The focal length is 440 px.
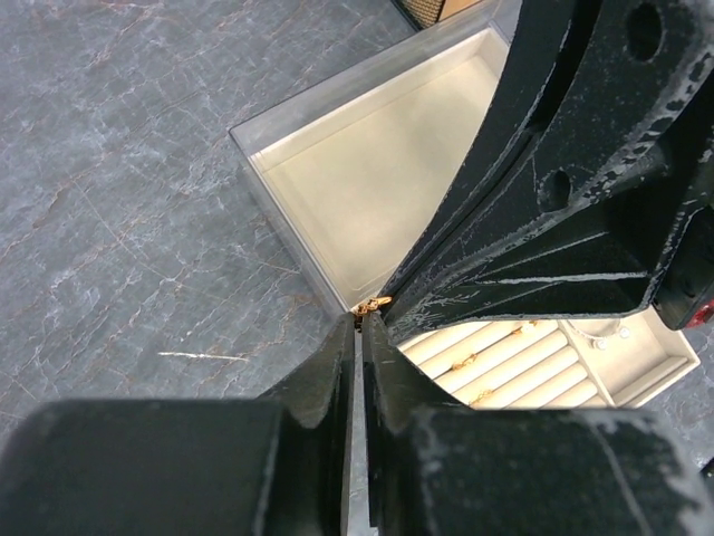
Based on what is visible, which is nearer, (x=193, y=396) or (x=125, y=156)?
(x=193, y=396)

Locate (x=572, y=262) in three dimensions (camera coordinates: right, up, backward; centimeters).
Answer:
(5.8, 0.2, -12.1)

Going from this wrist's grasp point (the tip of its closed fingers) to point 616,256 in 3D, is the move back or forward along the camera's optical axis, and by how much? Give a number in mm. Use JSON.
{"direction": "back", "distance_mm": 31}

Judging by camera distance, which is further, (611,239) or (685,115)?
(611,239)

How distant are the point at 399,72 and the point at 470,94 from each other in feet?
0.23

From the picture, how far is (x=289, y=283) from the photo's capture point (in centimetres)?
35.6

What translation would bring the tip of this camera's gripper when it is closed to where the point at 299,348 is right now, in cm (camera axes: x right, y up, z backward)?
(-4.9, -4.4, -19.7)

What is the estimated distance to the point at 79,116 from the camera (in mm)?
363

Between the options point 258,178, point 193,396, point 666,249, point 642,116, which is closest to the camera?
point 642,116

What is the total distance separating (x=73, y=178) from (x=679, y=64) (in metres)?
0.41

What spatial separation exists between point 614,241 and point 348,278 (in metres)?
0.21

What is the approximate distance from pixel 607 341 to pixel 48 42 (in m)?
0.55

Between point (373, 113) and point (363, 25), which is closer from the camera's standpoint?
point (373, 113)

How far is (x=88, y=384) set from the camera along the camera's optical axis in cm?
32.2

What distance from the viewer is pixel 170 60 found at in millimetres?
383

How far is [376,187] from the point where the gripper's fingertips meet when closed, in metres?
0.20

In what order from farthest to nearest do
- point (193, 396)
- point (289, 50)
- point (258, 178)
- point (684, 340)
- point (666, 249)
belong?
point (289, 50)
point (684, 340)
point (193, 396)
point (258, 178)
point (666, 249)

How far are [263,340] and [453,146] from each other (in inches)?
8.47

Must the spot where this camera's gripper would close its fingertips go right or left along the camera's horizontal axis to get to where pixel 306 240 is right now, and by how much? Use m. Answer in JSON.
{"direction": "left", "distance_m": 0.036}

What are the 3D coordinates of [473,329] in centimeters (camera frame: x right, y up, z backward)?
(8.8, -4.8, -35.1)

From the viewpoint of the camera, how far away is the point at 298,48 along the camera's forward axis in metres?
0.40

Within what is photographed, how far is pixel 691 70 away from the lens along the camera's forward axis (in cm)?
6.0

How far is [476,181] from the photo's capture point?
0.11 m

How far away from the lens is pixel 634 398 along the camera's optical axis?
1.141 feet

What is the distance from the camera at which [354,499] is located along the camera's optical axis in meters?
0.33

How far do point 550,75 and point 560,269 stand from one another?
0.05 m

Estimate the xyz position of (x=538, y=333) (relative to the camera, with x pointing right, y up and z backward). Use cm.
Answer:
(14.3, -5.2, -35.7)
